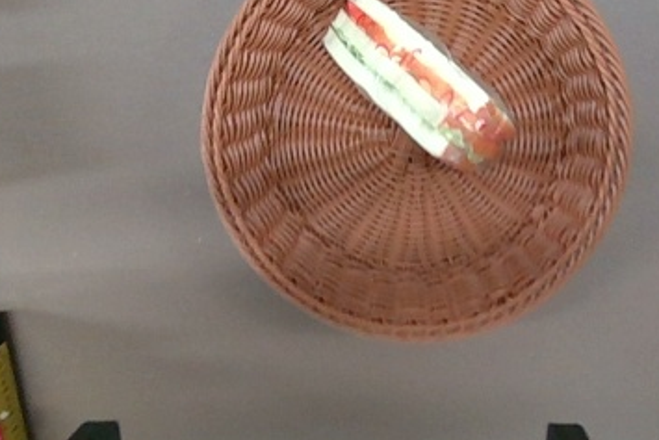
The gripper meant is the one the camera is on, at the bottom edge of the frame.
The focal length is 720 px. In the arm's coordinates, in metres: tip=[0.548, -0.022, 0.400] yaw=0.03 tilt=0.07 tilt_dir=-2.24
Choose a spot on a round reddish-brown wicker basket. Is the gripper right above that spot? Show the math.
Round reddish-brown wicker basket: pixel (394, 244)
Going straight down, the gripper lands at: (395, 162)
Gap right in the picture ~ -0.001 m
Gap up in the picture ~ -0.064 m
Picture right, in the arm's axes = (cos(yaw), sin(yaw)) = (cos(0.03), sin(0.03)) = (1.000, 0.030)
Picture up, in the arm's axes = (-sin(yaw), cos(yaw)) = (-0.030, 1.000)
Move = gap right * picture right + gap up * picture up = -0.001 * (1.000, 0.030) + (-0.064) * (-0.030, 1.000) = (0.001, -0.064) m
New position = tip + move = (0.548, -0.022) + (0.001, -0.064) = (0.549, -0.086) m
Distance to move = sqrt(0.001**2 + (-0.064)**2) = 0.064 m
Lined up (within 0.02 m)? 0.064 >= 0.02, so no
